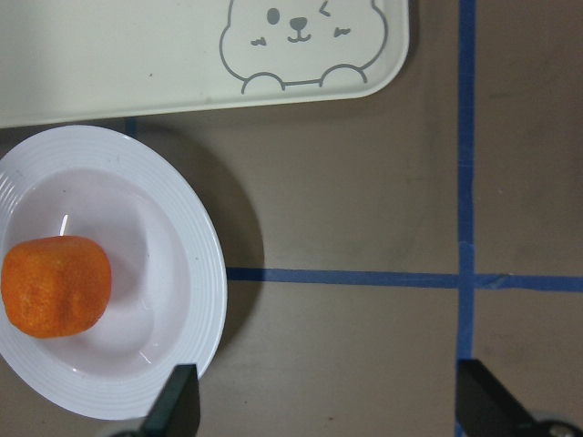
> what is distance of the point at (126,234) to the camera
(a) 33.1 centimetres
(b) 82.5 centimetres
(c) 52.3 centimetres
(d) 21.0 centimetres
(a) 33.1 centimetres
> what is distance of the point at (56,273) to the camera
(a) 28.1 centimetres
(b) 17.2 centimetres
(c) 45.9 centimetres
(a) 28.1 centimetres
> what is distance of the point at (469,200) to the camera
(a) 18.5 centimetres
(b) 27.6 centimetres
(b) 27.6 centimetres
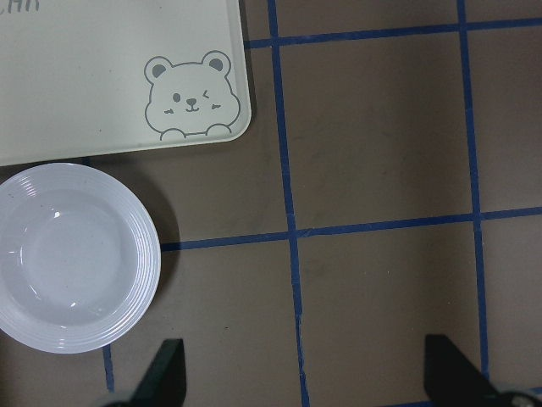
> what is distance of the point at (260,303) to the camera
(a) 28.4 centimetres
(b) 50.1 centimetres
(b) 50.1 centimetres
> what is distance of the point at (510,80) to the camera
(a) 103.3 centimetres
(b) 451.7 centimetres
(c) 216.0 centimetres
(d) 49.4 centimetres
(d) 49.4 centimetres
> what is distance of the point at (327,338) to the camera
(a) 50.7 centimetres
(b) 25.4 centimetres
(a) 50.7 centimetres
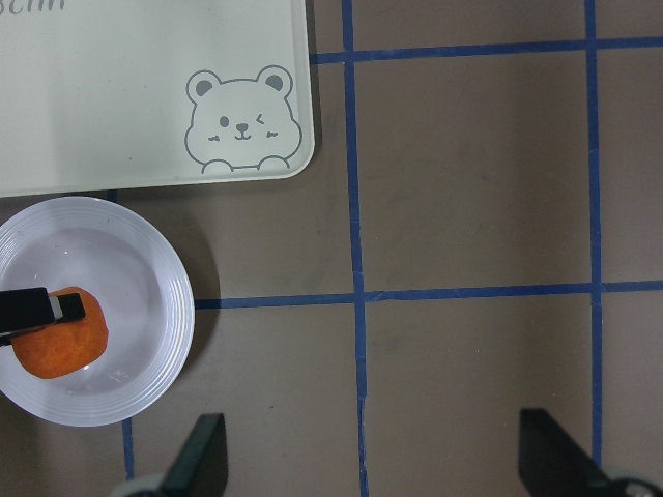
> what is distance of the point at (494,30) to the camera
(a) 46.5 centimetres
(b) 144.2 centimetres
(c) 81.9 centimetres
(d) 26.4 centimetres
(a) 46.5 centimetres
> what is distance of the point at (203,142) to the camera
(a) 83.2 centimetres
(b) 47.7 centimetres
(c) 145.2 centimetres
(b) 47.7 centimetres
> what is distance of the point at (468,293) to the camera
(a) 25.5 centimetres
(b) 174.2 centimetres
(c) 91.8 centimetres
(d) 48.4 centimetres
(d) 48.4 centimetres
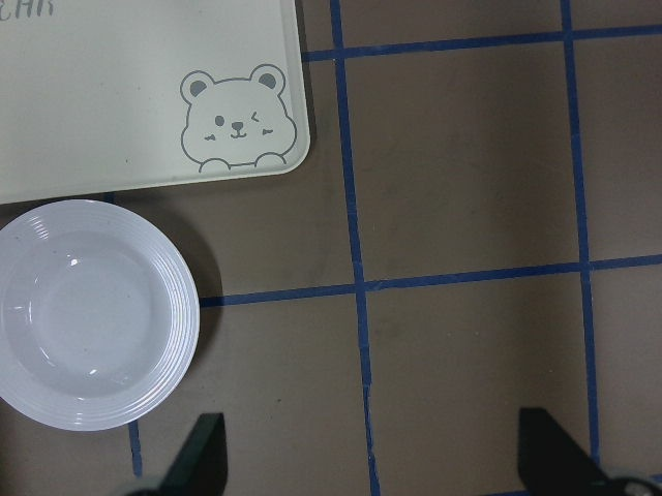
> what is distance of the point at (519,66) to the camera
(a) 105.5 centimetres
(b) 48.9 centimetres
(b) 48.9 centimetres
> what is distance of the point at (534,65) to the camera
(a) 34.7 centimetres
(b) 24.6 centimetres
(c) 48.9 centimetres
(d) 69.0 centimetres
(c) 48.9 centimetres
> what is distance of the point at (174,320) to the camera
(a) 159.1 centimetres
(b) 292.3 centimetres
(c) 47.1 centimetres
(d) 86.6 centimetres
(c) 47.1 centimetres
